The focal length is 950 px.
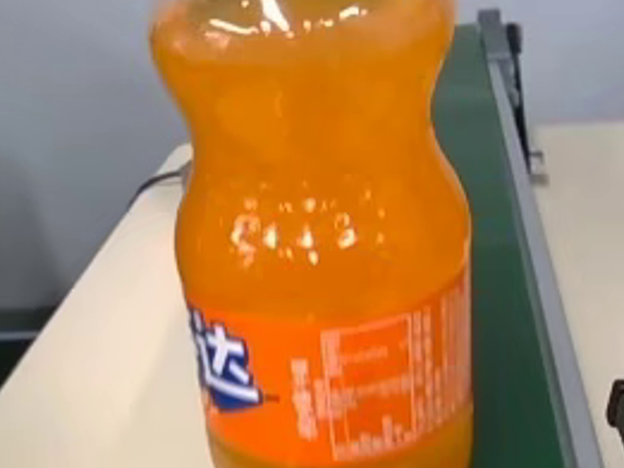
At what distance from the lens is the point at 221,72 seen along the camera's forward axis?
17.5 centimetres

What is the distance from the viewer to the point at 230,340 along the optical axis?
193 mm

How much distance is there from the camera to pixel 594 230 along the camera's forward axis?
508mm

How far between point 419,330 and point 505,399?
7.2 centimetres

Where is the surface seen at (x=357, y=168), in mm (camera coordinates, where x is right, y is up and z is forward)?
(8, 12, 184)

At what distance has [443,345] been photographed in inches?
7.73

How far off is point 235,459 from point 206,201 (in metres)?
0.06

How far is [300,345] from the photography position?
0.19 meters

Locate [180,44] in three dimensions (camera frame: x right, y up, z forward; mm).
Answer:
(-24, 35, 177)

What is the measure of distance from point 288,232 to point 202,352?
37 mm

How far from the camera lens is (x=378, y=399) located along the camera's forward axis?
0.19m

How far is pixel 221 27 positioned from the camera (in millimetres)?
174

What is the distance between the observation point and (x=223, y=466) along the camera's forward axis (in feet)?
0.71

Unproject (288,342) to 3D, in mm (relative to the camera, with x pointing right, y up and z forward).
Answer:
(-5, -22, 187)

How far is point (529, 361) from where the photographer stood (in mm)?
268
